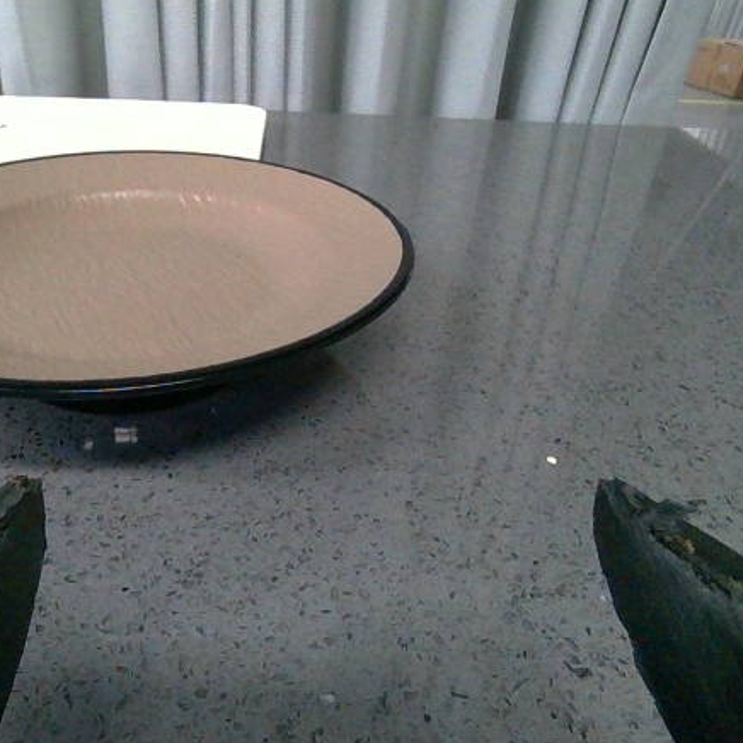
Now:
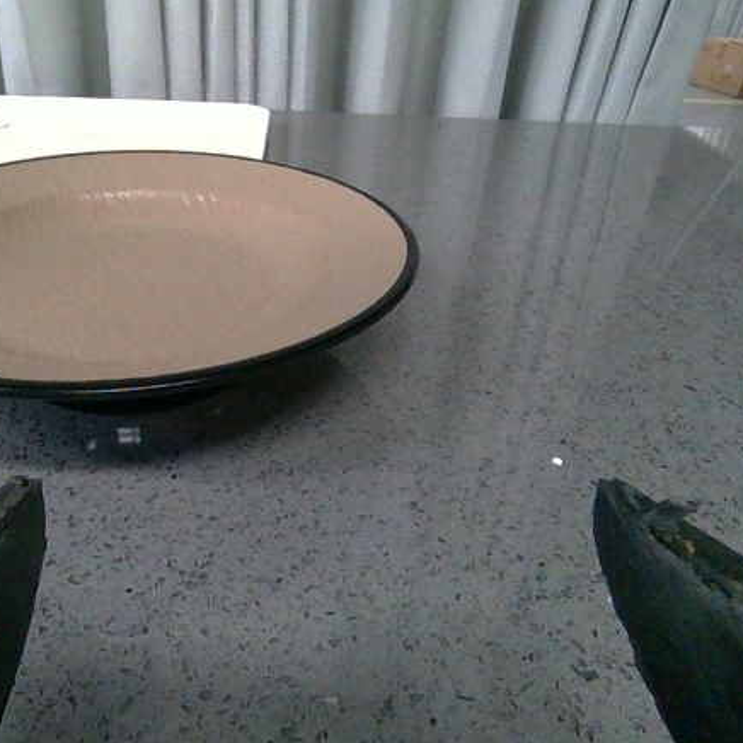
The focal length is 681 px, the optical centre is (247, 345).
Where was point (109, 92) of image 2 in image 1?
[106, 92]
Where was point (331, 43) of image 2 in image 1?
[328, 44]
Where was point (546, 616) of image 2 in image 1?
[539, 613]
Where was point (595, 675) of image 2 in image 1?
[588, 672]
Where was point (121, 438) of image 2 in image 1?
[118, 438]
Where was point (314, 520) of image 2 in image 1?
[309, 519]
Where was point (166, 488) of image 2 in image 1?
[162, 487]
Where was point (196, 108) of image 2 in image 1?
[192, 108]
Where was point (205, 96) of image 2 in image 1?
[202, 96]
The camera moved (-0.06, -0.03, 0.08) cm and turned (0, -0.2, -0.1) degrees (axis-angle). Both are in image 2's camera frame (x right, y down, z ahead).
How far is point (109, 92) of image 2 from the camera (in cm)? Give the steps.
In image 1: (106, 92)
Lens distortion: small
Without the rotation = (106, 92) rotated by (0, 0.2, 0.1) degrees = (109, 92)
Disparity in x = 109 − 109 = 0 px, too small to triangulate
Depth by eye ≈ 72.9 cm
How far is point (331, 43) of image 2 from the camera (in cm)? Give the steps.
In image 1: (328, 44)
Lens distortion: small
Without the rotation = (328, 44) rotated by (0, 0.2, 0.1) degrees = (331, 44)
Disparity in y = 44 − 43 = 1 px, too small to triangulate
Depth by eye ≈ 67.8 cm
